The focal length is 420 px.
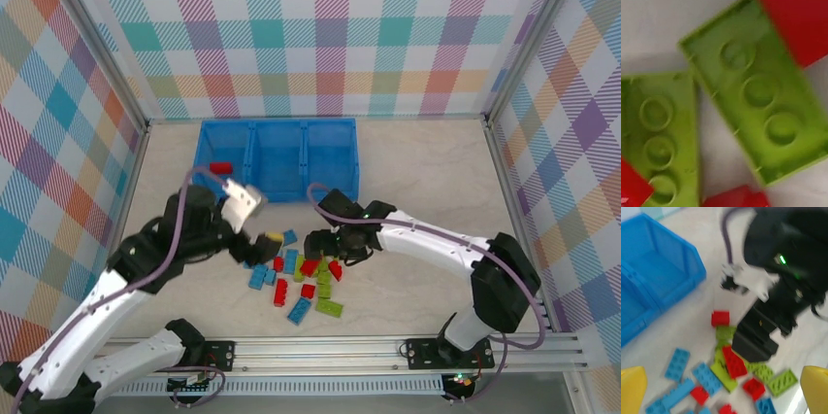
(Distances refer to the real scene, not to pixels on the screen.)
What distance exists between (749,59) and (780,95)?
0.017 metres

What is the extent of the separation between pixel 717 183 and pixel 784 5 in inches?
2.98

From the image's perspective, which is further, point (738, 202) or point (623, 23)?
point (623, 23)

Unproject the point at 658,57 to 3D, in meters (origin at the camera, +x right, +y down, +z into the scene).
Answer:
(-0.027, -0.019, 0.173)

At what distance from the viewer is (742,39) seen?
15.7 centimetres

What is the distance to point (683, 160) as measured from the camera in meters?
0.166

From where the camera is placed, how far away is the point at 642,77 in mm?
160

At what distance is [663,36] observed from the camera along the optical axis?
17.2cm

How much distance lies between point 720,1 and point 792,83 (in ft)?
0.138

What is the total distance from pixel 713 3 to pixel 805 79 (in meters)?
0.046

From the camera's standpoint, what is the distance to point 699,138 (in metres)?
0.174

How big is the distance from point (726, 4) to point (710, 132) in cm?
5.0

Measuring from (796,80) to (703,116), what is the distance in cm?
3.8

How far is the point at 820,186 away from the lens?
171mm

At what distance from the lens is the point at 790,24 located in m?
0.136

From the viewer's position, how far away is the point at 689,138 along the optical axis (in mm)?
164

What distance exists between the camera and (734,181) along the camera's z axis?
174 millimetres

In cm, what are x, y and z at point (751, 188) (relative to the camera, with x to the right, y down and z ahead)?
(1.1, 3.5, 17.3)

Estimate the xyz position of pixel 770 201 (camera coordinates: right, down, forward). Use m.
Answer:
(0.018, 0.040, 0.173)
